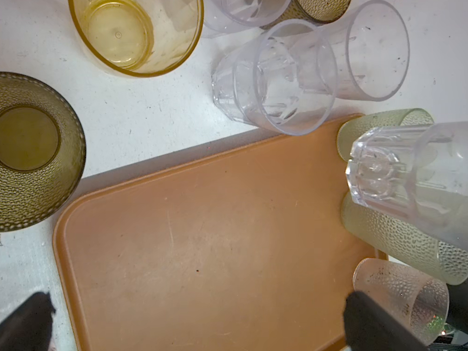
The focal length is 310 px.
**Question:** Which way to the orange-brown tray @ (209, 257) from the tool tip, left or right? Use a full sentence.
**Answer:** The orange-brown tray @ (209, 257) lies to the gripper's right.

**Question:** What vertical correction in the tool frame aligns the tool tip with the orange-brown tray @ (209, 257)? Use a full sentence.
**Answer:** The up/down offset of the orange-brown tray @ (209, 257) from the tool axis, in the gripper's frame, is 15.7 centimeters down.

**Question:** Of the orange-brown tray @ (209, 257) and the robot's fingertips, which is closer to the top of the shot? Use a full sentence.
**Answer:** The orange-brown tray @ (209, 257) is closer to the top edge than the robot's fingertips.

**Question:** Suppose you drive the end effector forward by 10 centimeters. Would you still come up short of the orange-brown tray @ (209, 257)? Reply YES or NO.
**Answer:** YES

